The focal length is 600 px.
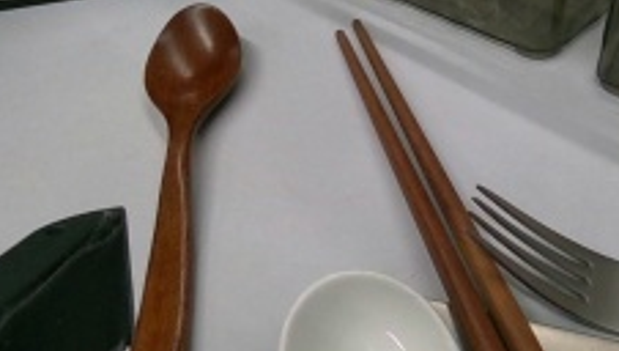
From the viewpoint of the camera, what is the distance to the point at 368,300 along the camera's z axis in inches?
5.86

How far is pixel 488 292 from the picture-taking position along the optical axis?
0.152m

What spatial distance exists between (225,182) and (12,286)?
14.8 centimetres

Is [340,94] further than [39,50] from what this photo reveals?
No

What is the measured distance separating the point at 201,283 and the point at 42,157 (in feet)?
0.339

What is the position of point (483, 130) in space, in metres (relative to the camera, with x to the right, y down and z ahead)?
(0.063, -0.016, 0.211)

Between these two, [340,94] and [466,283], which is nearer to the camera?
[466,283]

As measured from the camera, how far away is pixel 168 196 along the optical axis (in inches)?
8.03

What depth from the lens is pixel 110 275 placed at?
0.278 feet

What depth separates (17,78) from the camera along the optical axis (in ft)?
0.970

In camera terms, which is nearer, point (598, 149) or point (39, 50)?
point (598, 149)

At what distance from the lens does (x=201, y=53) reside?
248 mm

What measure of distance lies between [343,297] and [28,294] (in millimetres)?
92

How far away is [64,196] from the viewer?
22.8 cm

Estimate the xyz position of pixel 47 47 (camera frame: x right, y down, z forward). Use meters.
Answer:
(-0.132, -0.065, 0.313)

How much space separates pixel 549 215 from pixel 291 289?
0.082 metres

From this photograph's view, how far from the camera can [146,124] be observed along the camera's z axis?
0.250 metres

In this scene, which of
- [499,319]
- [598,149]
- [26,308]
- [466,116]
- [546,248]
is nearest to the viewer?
[26,308]

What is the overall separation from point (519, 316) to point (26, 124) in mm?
220

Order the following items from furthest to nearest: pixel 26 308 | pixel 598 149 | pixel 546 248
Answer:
pixel 598 149 > pixel 546 248 > pixel 26 308

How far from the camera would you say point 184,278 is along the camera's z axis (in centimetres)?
18.2

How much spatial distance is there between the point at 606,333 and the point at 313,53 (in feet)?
0.552

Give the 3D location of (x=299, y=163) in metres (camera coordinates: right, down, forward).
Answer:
(-0.003, -0.004, 0.217)
